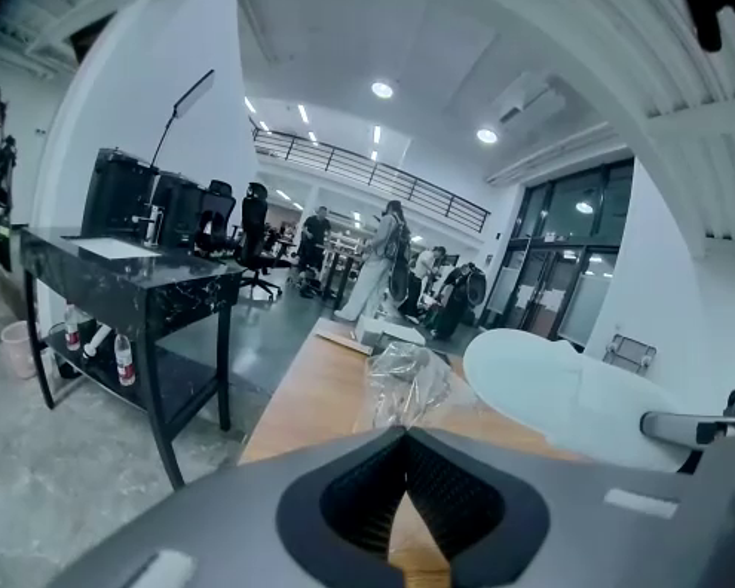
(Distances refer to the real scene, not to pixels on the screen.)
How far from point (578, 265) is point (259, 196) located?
16.592ft

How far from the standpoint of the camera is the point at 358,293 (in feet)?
8.628

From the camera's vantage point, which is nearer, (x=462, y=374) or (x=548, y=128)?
(x=462, y=374)

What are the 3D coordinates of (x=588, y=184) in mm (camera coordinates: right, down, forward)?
(4531, -2497, 3179)

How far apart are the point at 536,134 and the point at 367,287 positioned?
18.166ft

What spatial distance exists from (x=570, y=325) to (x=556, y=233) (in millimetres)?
2225

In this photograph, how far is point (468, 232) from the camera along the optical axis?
633.8 cm

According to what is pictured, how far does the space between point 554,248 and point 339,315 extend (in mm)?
4634

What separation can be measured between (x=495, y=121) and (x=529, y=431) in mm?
6370

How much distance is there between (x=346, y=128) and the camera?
5.788 metres

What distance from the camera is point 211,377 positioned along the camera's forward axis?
0.888m

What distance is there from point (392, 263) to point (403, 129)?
215.38 inches

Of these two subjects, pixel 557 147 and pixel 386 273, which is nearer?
pixel 386 273

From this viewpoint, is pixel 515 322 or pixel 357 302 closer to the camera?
pixel 357 302

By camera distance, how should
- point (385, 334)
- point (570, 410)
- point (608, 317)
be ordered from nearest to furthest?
point (570, 410)
point (385, 334)
point (608, 317)

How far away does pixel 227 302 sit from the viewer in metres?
0.838

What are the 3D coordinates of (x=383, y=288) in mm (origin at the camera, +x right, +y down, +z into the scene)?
(191, -64, 2663)

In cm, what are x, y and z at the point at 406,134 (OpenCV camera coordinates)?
(98.6, -470.0, 582.7)

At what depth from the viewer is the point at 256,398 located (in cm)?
103.1

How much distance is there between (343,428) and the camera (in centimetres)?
36.0

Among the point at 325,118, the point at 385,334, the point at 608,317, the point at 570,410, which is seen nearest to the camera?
the point at 570,410

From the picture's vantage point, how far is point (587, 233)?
3.065 m

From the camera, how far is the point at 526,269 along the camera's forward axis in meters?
4.555
